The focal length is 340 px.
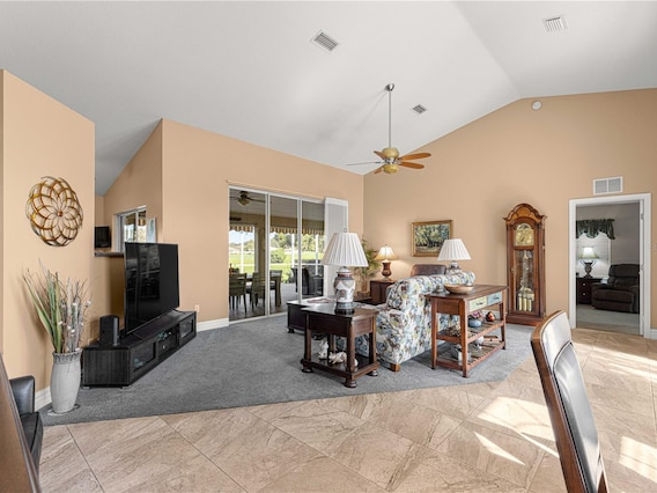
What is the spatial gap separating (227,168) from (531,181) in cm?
489

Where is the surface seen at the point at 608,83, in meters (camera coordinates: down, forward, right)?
(-2.26, 4.84, 3.89)

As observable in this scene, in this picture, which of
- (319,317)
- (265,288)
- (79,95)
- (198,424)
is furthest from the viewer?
(265,288)

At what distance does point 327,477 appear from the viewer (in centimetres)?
182

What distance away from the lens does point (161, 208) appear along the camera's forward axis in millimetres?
4582

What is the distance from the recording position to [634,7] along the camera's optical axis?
3388 mm

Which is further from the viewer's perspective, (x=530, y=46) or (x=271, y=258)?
(x=271, y=258)

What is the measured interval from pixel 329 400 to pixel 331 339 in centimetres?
77

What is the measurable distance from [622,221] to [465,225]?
433cm

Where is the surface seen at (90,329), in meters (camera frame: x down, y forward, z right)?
(0.85, 3.45, -2.45)

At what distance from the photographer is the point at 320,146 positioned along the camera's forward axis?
6.12m

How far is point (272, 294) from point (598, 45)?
5.59 m

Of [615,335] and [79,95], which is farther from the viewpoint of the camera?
[615,335]

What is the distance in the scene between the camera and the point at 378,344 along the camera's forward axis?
11.5ft

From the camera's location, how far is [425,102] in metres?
5.35

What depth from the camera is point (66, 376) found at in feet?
8.12

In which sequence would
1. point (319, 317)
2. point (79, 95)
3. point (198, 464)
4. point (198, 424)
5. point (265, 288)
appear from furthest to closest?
1. point (265, 288)
2. point (79, 95)
3. point (319, 317)
4. point (198, 424)
5. point (198, 464)

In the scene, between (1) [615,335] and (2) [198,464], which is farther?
(1) [615,335]

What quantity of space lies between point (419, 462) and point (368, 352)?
155 centimetres

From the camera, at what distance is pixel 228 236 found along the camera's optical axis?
17.4 ft

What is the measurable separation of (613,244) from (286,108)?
25.8ft

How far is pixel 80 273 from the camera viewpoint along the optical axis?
10.1 ft

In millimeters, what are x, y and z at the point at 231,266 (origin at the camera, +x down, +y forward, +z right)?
(328, 5455, -1559)
